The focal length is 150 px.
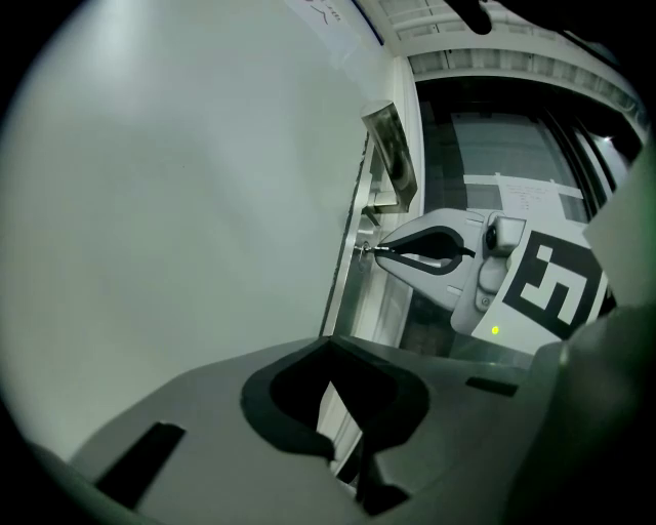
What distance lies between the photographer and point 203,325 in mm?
73

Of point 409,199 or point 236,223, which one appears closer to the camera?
point 236,223

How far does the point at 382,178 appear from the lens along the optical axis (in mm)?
216

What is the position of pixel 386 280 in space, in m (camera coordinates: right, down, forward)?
(0.092, 0.028, 0.227)

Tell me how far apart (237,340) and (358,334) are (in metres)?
0.173

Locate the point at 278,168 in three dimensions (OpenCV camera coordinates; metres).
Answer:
(-0.035, -0.068, 0.099)

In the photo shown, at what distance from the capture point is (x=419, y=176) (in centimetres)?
29.9

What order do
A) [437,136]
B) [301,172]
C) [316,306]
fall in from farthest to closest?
[437,136] > [316,306] > [301,172]

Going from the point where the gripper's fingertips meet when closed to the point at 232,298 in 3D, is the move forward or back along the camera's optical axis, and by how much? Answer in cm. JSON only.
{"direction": "back", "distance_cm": 2.3}

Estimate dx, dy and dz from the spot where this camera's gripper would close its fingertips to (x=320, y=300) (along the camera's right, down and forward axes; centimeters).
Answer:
(-1.5, -1.3, 4.6)

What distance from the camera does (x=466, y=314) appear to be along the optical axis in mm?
97

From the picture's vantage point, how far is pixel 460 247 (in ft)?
0.369

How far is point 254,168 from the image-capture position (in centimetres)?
8.6

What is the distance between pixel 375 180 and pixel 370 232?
7.3 centimetres

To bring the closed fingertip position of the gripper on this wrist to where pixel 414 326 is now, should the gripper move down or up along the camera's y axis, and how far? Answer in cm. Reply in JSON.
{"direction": "down", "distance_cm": 16.0}

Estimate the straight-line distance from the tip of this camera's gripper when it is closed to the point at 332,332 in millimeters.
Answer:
62

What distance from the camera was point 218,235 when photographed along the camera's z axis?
7.7cm

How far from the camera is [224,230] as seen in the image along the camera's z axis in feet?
0.259

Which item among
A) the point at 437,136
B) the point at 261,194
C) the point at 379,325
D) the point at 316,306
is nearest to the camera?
the point at 261,194

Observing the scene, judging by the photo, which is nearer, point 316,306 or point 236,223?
point 236,223

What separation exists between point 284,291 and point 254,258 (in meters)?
0.037

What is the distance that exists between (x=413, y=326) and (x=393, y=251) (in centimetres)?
42.2

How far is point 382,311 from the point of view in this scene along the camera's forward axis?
22.4 centimetres

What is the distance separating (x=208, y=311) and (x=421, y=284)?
0.560 ft

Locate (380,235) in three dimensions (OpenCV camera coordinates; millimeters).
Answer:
(80, -40, 222)

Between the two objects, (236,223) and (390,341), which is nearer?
(236,223)

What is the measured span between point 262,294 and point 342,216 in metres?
0.117
